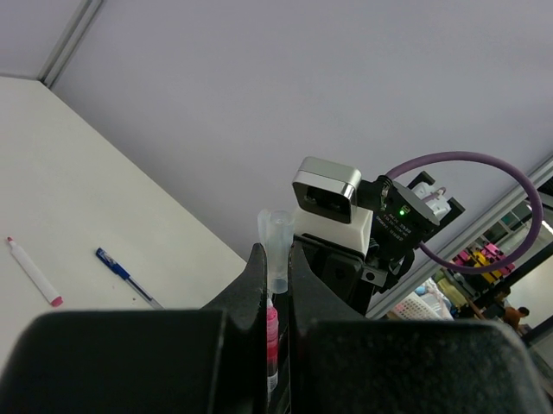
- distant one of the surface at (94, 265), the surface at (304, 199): surface at (94, 265)
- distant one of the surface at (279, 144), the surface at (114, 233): surface at (279, 144)
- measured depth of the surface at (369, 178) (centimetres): 80.9
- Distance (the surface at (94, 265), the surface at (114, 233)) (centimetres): 9.3
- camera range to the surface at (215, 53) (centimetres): 77.9
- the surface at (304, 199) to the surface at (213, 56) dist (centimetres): 66.8
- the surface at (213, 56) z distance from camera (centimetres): 78.1
